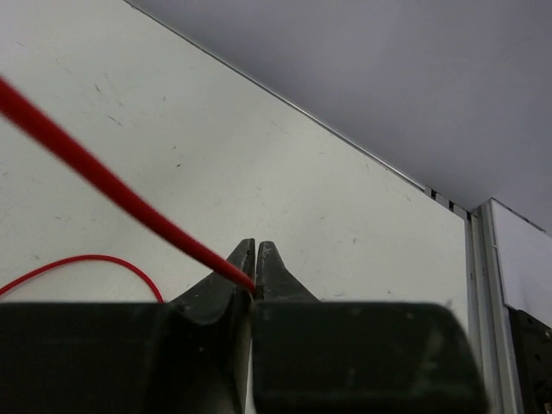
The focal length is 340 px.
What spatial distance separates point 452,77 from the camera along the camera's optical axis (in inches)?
15.97

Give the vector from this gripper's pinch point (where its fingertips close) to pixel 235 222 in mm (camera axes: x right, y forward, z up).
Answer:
(-22, 128, 6)

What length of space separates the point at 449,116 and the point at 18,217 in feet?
1.518

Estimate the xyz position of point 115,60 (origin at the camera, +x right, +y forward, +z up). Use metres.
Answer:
(-0.160, 0.347, 0.155)

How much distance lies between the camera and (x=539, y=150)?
421 millimetres

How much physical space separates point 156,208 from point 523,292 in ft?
1.312

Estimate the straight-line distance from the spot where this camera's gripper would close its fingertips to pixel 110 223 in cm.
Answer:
13.4

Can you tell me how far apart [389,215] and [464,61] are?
0.206 m

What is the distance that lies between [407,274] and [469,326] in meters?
0.079

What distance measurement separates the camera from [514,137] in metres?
0.420

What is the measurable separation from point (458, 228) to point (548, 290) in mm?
128

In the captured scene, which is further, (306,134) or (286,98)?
(286,98)

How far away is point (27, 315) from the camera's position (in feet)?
0.113

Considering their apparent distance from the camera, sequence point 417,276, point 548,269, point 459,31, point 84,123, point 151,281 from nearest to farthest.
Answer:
point 151,281 → point 84,123 → point 417,276 → point 459,31 → point 548,269

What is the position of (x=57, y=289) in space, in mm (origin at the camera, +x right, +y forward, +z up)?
(-123, 194, -46)

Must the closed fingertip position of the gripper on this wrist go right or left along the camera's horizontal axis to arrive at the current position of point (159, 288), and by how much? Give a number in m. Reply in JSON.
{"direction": "left", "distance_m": 0.066}

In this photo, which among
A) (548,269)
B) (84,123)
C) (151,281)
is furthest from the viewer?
(548,269)

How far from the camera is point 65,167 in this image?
24.6 cm

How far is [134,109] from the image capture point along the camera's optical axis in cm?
31.3

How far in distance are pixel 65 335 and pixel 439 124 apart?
1.603ft

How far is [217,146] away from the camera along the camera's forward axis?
1.073 feet

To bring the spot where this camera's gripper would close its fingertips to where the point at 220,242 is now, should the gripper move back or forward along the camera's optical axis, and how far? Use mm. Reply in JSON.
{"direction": "forward", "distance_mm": 110}

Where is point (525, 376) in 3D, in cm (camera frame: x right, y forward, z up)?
(22.5, 29.5, -14.6)

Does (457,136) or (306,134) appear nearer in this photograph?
(306,134)

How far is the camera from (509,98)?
15.69 inches

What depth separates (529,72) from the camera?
378 mm

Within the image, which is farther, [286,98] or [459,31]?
[286,98]
